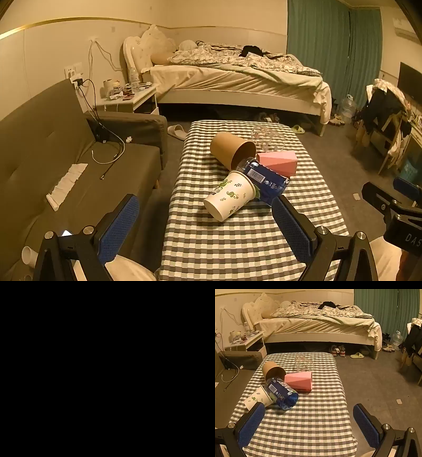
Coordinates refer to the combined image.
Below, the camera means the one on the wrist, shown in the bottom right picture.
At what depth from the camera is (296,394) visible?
0.313m

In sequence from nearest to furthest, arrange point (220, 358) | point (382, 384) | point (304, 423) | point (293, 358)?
point (304, 423)
point (293, 358)
point (220, 358)
point (382, 384)

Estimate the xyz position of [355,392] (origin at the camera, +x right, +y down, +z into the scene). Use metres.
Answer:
(0.397, 0.205, 1.051)

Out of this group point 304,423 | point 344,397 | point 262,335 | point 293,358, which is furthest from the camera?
point 262,335

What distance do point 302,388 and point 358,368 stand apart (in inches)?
47.13

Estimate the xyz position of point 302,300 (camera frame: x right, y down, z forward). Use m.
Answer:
(-0.384, -1.890, 2.272)

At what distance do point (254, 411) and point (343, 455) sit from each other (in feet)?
0.810

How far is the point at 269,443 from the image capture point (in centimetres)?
21.5

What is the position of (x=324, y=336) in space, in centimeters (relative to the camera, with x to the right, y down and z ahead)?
(8.9, -50.6, 141.4)

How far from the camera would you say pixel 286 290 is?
206.2cm

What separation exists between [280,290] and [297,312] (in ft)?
5.359

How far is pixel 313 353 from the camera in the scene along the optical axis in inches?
23.89

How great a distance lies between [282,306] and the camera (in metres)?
1.618

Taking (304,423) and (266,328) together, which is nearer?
(304,423)

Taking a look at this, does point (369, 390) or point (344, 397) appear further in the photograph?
point (369, 390)

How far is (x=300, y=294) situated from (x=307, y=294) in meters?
0.193

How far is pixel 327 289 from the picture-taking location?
2079 mm

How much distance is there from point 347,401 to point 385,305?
3134 mm

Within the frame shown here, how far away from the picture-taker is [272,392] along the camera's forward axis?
0.972ft

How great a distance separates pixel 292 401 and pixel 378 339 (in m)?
1.567

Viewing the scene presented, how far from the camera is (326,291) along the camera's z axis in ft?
6.952

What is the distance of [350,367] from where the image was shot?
1.405 metres
